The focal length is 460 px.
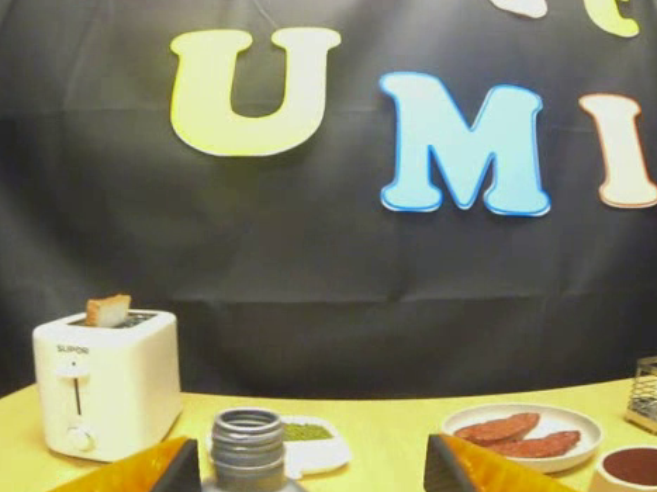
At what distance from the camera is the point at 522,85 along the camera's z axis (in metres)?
0.808

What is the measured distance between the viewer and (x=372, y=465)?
446mm

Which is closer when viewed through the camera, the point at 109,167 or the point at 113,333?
the point at 113,333

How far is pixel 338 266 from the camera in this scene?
73.5cm

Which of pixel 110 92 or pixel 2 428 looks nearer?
pixel 2 428

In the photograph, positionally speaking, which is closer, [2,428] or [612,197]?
[2,428]

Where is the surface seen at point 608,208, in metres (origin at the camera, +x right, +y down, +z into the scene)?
(0.550, -0.089, 0.787)

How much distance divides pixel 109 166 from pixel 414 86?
56.3 cm

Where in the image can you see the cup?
[649,477]

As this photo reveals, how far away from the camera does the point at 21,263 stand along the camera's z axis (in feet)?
2.301

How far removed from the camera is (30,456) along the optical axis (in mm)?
370

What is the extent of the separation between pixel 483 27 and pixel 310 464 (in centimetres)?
93.8

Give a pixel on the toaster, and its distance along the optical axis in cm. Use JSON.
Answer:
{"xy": [104, 383], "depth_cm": 38.4}

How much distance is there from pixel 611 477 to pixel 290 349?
559 mm

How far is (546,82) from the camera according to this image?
815 millimetres

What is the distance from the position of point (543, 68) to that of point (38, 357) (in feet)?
3.342

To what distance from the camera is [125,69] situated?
2.470 feet

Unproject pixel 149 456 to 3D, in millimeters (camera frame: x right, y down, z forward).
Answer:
(-57, 77, 126)

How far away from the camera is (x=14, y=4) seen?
75.2 cm
